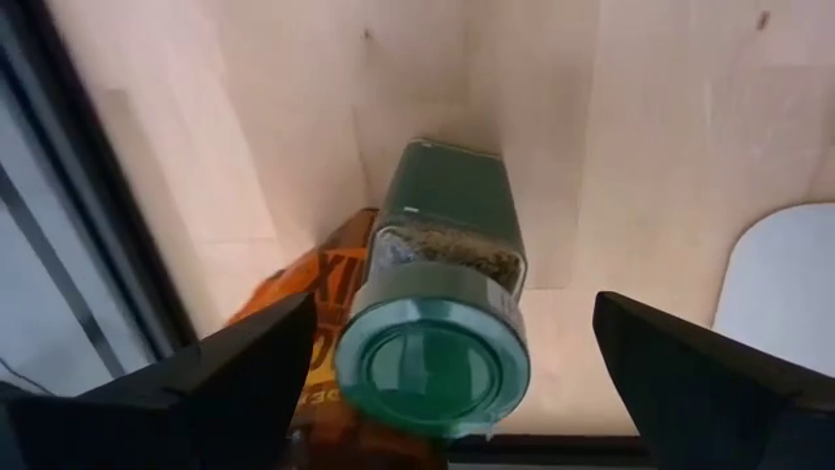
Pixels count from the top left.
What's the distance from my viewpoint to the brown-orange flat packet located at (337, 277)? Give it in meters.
0.157 m
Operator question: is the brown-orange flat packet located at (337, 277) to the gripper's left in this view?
yes
